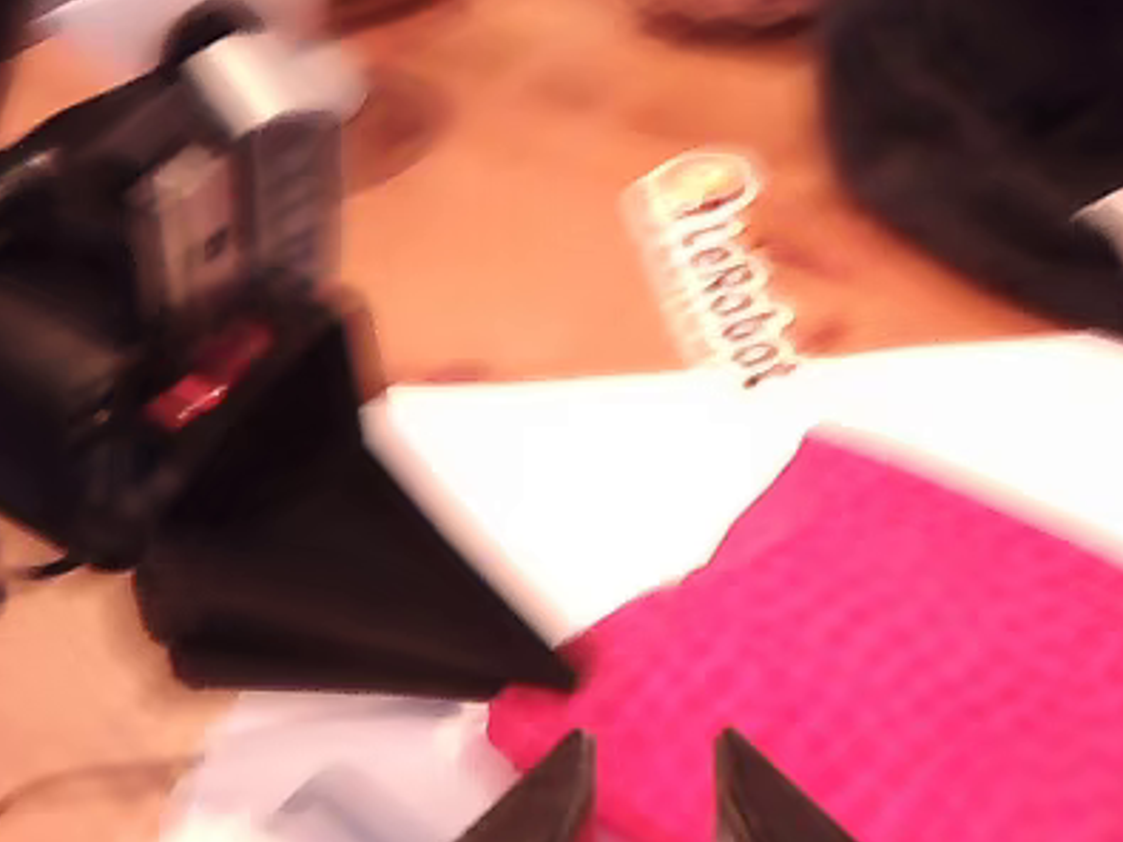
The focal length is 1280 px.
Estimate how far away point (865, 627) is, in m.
0.28
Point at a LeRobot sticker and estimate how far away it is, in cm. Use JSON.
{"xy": [686, 209], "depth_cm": 52.1}
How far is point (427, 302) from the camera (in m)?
0.51
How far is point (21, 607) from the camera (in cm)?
40.9
